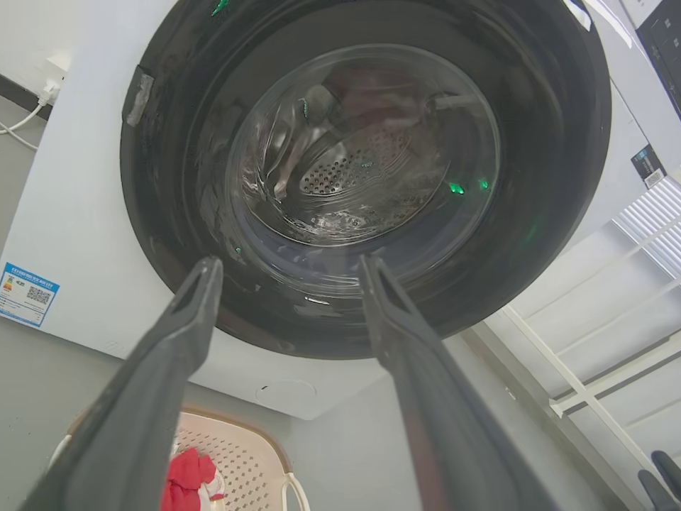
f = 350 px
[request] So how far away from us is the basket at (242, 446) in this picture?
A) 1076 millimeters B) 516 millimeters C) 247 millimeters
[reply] B
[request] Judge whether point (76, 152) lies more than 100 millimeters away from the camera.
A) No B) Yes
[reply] B
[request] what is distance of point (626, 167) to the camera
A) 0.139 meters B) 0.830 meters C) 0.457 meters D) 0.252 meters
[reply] C
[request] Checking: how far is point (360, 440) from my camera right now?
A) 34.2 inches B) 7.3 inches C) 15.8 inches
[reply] A
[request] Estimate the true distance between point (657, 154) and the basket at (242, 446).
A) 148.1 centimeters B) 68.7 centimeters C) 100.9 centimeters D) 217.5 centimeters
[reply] B
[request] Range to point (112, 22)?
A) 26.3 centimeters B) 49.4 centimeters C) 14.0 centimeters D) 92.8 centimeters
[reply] A
